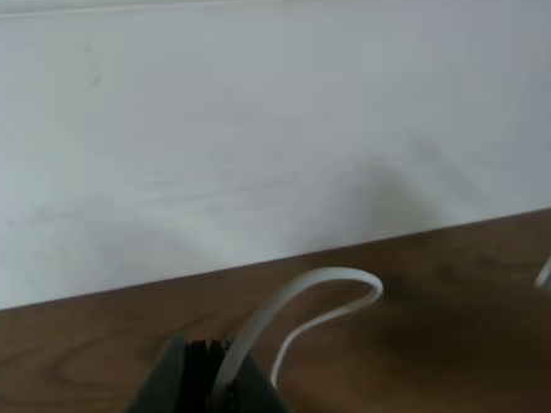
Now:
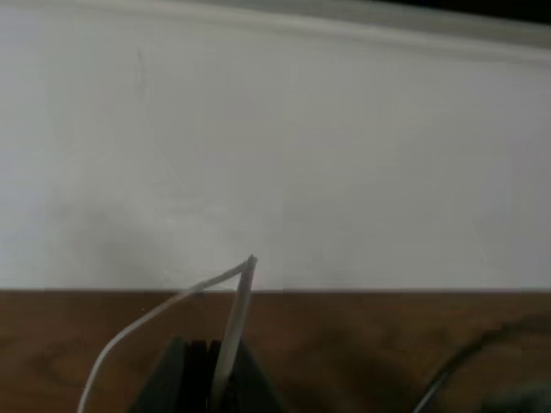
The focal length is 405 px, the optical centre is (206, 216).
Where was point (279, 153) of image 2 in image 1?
[248, 124]
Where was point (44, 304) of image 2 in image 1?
[47, 315]
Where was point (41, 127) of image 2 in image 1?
[4, 141]
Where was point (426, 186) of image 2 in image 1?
[402, 132]
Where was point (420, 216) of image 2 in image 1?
[402, 163]
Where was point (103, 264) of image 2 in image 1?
[97, 266]
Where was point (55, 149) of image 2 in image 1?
[23, 160]
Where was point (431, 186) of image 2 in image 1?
[407, 131]
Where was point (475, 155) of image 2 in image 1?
[446, 92]
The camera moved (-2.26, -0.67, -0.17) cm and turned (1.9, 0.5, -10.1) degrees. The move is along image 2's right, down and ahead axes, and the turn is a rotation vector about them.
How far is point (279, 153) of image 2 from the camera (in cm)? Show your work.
Match in image 1: (248, 124)
Lens distortion: small
Corrected for the turn = (248, 124) rotated by (-1.9, -0.5, 10.1) degrees = (258, 146)
Shift in x = 258 - 279 = -21 px
Pixels from centre = 258 - 206 = 52 px
Depth = (focal length · move right - pixels from centre · move ahead) / shift = (405 · (-2.26) - 52 · (-0.17)) / (-21) = (-915.3 - (-8.84)) / (-21) = -906.46 / (-21) = 43.2 cm
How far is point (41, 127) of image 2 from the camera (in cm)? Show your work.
Match in image 1: (4, 141)
Lens distortion: small
Corrected for the turn = (4, 141) rotated by (-1.9, -0.5, 10.1) degrees = (16, 120)
Shift in x = 16 - 41 = -25 px
Pixels from centre = 16 - 206 = -190 px
Depth = (focal length · move right - pixels from centre · move ahead) / shift = (405 · (-2.26) - (-190) · (-0.17)) / (-25) = (-915.3 - 32.3) / (-25) = -947.6 / (-25) = 37.9 cm
